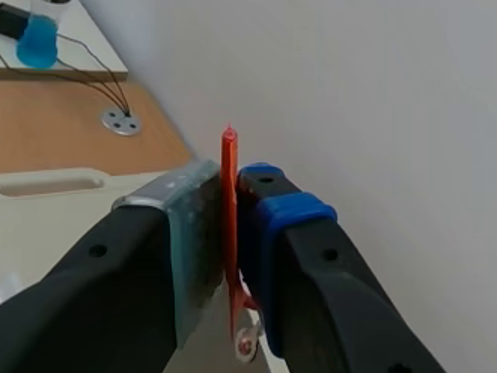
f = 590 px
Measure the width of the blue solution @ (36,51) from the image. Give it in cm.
6.4 cm

